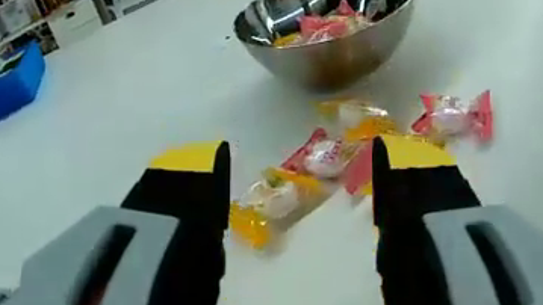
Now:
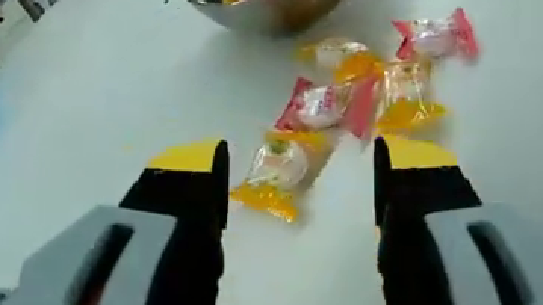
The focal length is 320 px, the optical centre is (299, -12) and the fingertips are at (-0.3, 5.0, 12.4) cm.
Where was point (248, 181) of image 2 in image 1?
[237, 203]
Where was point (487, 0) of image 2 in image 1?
[520, 87]
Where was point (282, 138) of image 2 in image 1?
[281, 175]
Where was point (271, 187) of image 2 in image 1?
[254, 213]
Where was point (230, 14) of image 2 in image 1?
[274, 58]
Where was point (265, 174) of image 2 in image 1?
[253, 200]
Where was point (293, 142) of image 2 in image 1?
[289, 181]
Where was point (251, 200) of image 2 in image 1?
[239, 222]
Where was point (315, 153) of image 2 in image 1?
[308, 196]
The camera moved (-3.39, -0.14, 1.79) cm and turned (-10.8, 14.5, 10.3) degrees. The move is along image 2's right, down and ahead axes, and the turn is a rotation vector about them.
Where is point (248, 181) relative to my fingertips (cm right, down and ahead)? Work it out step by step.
In image 1: (237, 203)
Lens distortion: too large to triangulate
Depth ≈ 18.2 cm
Right of the camera ≈ -3.4 cm
Down from the camera ≈ 12.9 cm
From the fingertips = (right, down, depth) − fingertips = (-3.4, 12.9, 18.2) − (-0.3, 5.0, 12.4) = (-3.1, 7.9, 5.8) cm
Is that point where the fingertips would close? no
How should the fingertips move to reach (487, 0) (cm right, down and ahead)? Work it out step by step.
In image 1: (520, 87)
Lens distortion: too large to triangulate
Depth ≈ 26.5 cm
Right of the camera ≈ 17.9 cm
Down from the camera ≈ 1.2 cm
From the fingertips = (right, down, depth) − fingertips = (17.9, 1.2, 26.5) − (-0.3, 5.0, 12.4) = (18.2, -3.8, 14.1) cm
Is that point where the fingertips would close? no
